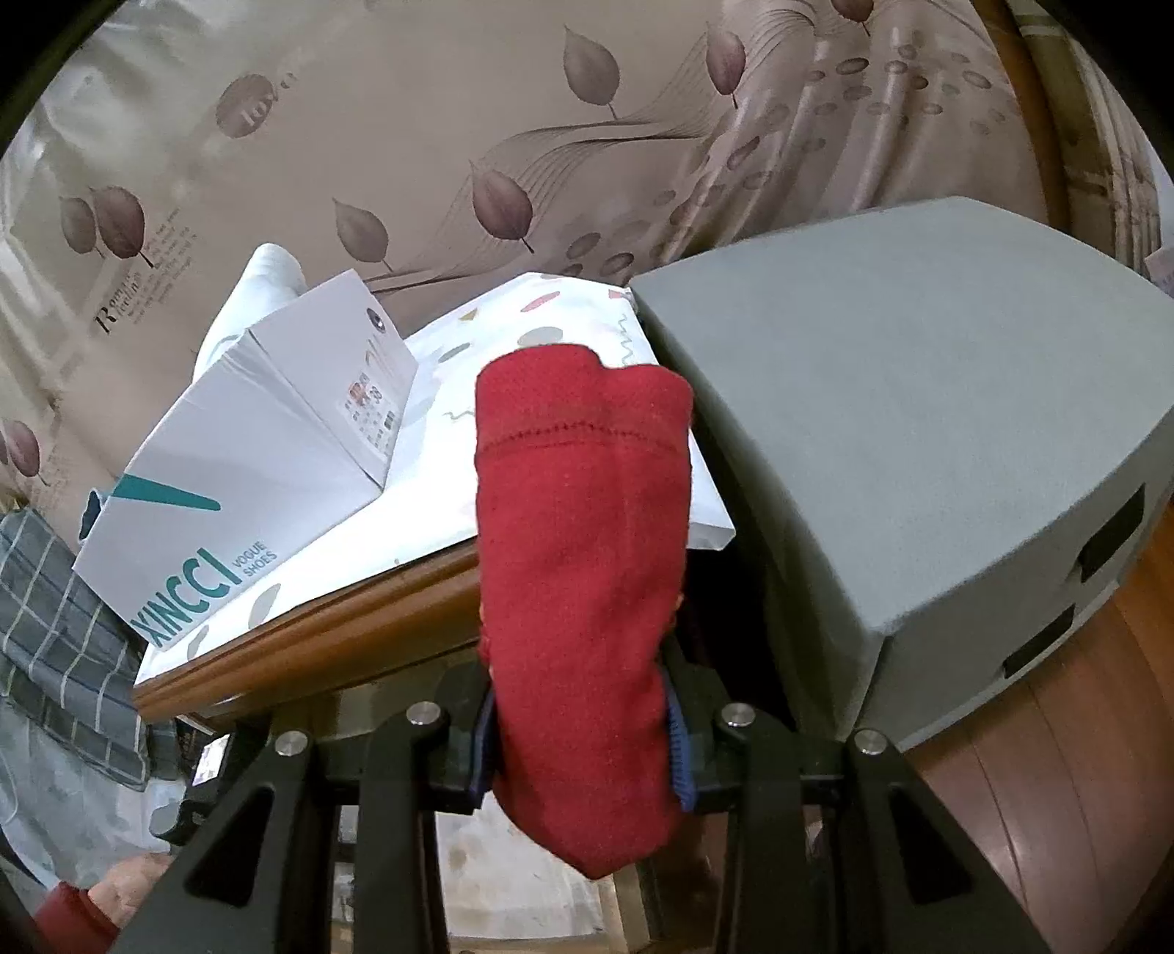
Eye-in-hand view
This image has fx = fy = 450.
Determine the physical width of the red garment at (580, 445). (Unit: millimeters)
~41 mm.
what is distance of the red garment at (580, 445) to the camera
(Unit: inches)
~3.5 in.
